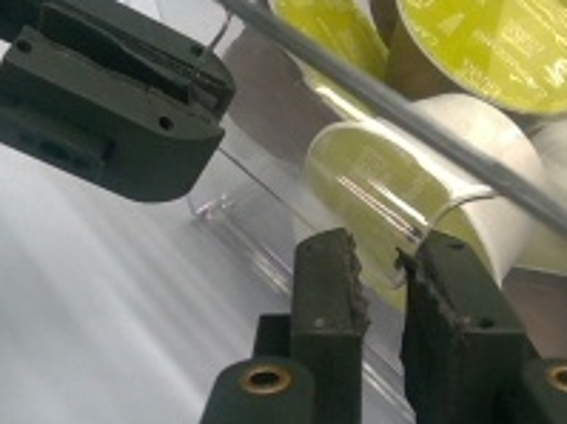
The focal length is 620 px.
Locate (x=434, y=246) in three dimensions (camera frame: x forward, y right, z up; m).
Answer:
(0.090, 0.022, -0.005)

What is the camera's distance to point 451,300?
77 mm

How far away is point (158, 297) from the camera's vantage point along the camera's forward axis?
0.210m

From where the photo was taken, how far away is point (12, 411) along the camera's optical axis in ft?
0.619

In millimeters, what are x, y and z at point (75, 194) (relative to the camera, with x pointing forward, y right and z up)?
(245, -80, 6)

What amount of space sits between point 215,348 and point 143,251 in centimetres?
4.9

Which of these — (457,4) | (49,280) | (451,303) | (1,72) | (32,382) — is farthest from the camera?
(49,280)

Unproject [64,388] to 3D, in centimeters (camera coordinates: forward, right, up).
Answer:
(19.2, -6.7, -5.5)

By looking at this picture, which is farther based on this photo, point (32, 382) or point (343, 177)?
point (32, 382)

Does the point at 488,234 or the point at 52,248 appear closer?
the point at 488,234

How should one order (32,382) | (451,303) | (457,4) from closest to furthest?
(451,303)
(457,4)
(32,382)

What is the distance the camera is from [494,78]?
121 millimetres

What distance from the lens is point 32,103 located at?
0.113 m

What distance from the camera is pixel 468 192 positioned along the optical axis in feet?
0.293

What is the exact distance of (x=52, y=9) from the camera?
0.405 feet

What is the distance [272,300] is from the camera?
8.09 inches

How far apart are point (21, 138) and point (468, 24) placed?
0.301ft

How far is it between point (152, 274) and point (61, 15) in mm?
110

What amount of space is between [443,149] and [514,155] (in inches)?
0.97

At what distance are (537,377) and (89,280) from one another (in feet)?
0.584

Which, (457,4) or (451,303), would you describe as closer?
(451,303)

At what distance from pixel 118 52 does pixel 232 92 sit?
0.026 m

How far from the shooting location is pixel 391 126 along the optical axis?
0.098m
